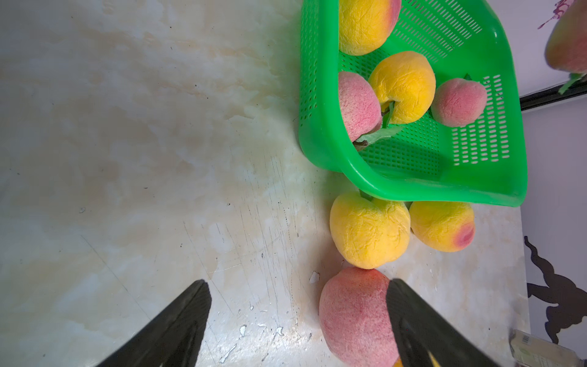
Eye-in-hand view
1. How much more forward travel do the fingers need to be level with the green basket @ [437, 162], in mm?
Estimated 267 millimetres.
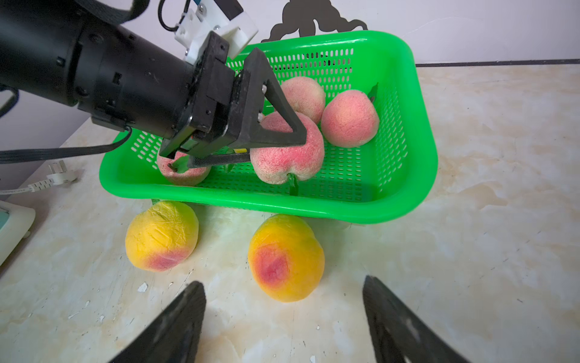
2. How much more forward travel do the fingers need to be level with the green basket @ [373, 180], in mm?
Estimated 176 millimetres.
